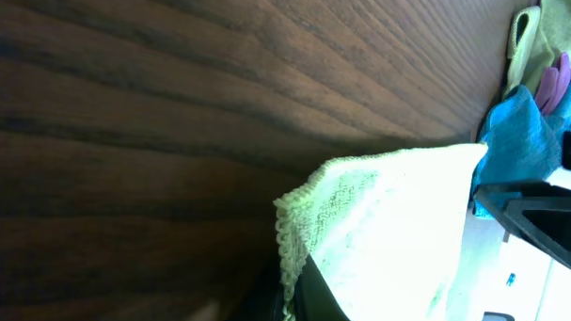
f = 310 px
<question>Say whether the spot at (214,248) is located less than 0.2 meters from the camera that shot this. Yes or no?</question>
<answer>Yes</answer>
<question>Judging from the image, how far is the spot at (46,179) from the spot at (124,229) in metres? Digits only.</question>
<answer>0.018</answer>
<question>Which one is closer to the lens, the spot at (124,229) or the spot at (542,265), in this image?</question>
<answer>spot at (124,229)</answer>
<question>From the camera, how far is the spot at (309,224) in metres? Digits only.</question>
<answer>0.107</answer>
<question>Is the spot at (252,95) located more distant from the camera compared to the spot at (46,179)? Yes or no?</question>
<answer>Yes</answer>
<question>Give me the depth of the spot at (203,272). [metres] Digits only.</question>
<answer>0.084</answer>
